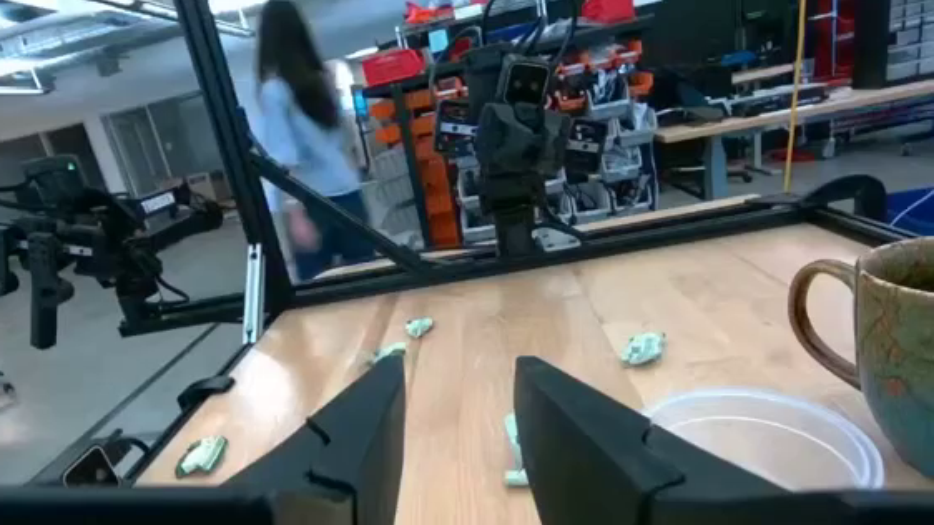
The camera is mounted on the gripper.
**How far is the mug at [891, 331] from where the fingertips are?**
~270 mm

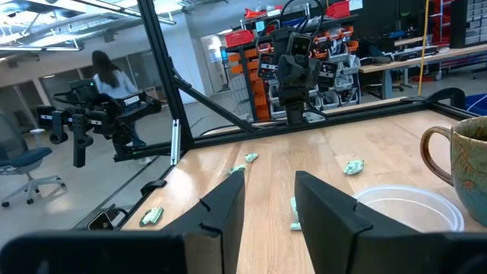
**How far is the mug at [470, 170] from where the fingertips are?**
~272 mm

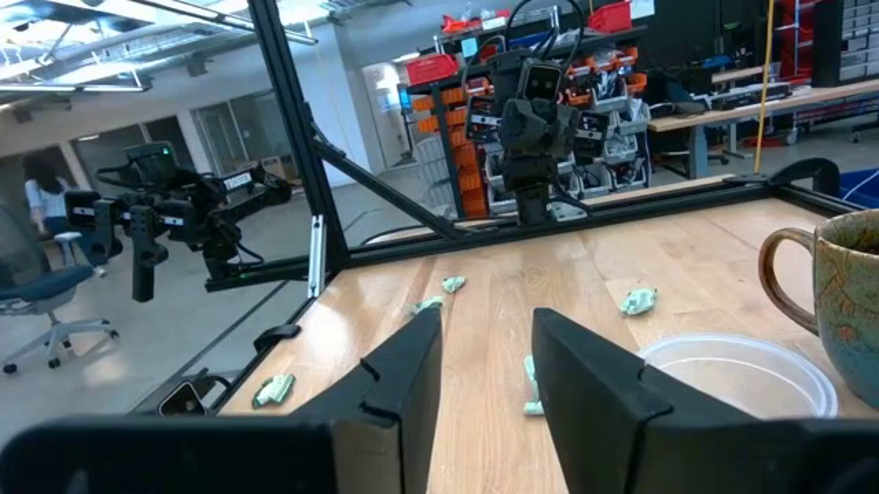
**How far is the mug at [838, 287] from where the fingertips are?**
~271 mm

